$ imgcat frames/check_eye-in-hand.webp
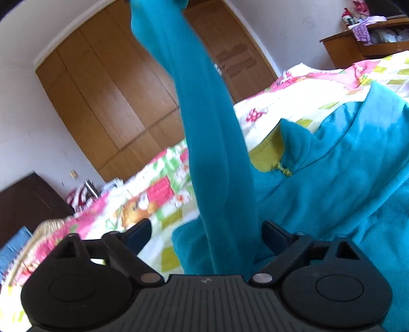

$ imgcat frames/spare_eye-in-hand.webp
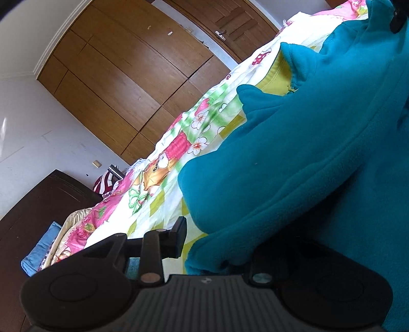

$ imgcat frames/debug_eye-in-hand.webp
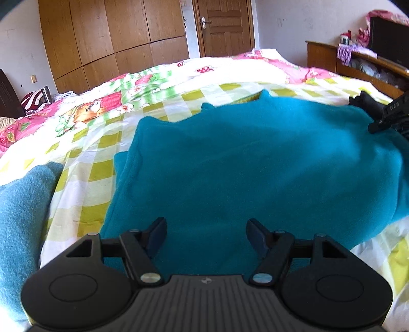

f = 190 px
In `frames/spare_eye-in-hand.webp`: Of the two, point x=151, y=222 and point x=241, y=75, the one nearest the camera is point x=151, y=222.
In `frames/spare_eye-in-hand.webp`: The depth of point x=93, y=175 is 5 ft.
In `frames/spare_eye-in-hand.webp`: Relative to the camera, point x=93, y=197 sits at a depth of 4 ft.
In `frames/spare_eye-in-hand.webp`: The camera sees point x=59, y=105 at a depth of 6 ft.
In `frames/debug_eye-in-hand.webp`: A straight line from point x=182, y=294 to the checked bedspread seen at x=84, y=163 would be 1 ft long.
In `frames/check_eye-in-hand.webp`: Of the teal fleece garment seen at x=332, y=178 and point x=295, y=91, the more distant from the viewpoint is point x=295, y=91.
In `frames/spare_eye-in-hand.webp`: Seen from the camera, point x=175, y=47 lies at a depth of 5 ft.
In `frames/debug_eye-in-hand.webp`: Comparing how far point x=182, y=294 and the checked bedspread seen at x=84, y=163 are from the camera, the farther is the checked bedspread seen at x=84, y=163.
